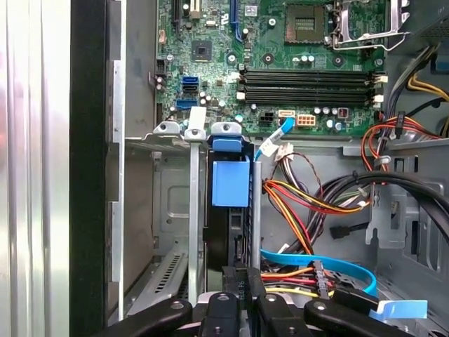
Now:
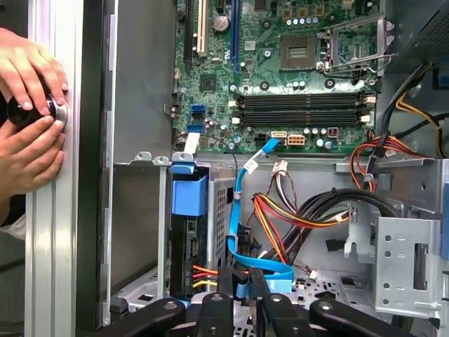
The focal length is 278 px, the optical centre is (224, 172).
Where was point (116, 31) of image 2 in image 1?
out of view
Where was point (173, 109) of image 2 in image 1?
[159, 79]
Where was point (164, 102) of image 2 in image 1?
[149, 70]
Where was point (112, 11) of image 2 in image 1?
out of view
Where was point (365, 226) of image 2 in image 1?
[385, 210]
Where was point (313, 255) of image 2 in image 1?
[319, 245]
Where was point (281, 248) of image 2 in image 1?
[306, 239]
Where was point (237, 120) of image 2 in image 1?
[242, 95]
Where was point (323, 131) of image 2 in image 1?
[334, 111]
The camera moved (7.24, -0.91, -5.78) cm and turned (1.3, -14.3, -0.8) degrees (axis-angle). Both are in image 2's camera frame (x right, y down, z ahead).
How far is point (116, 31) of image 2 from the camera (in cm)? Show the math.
In image 1: out of view, so can't triangulate
Estimated depth: about 21.6 cm
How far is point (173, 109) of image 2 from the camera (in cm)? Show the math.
In image 1: (159, 79)
Lens distortion: small
Corrected for the turn = (159, 79) rotated by (-1.3, 14.3, 0.8) degrees = (231, 88)
Parallax in x = 231 - 173 = 58 px
Pixels from centre = 231 - 224 = 7 px
Depth = (focal length * move right - pixels from centre * move ahead) / parallax = (278 * 7.24 - 7 * (-5.78)) / 58 = (2012.72 - (-40.46)) / 58 = 2053.18 / 58 = 35.4 cm
